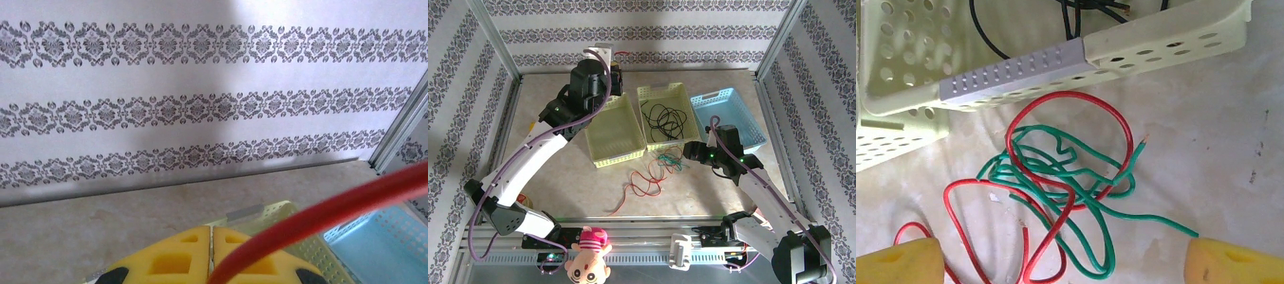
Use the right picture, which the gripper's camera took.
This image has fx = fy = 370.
Align with the pale-yellow perforated basket at (1176,38): left or right?
=> Right.
Up-down offset from the TCP line to the pale-yellow perforated basket at (1176,38), per the wrist camera?
=> Up: 40 mm.
How far is the pale-yellow perforated basket at (1176,38) beyond where the jaws currently end, along the gripper axis?
=> 64 mm.
